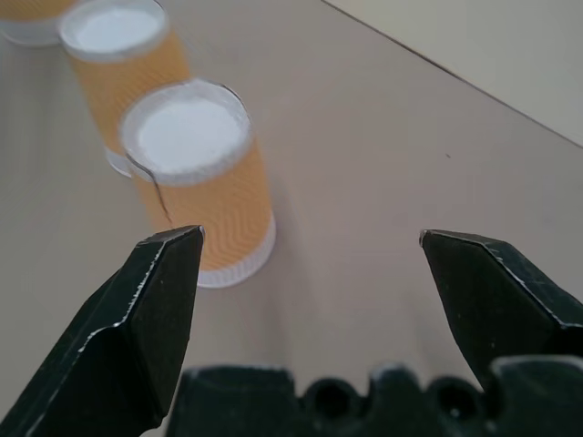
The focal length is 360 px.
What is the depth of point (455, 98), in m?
0.28
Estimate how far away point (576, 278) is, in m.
0.20
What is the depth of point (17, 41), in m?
0.30
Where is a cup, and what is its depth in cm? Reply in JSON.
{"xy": [191, 146], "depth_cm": 14.1}
